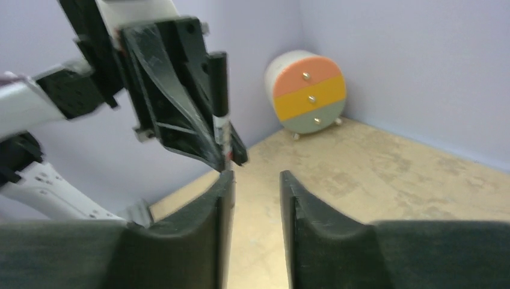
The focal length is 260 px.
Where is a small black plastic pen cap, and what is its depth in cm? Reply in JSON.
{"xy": [216, 57], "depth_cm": 14.0}
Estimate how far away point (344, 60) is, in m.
0.829
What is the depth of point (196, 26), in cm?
20.8
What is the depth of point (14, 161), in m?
0.399
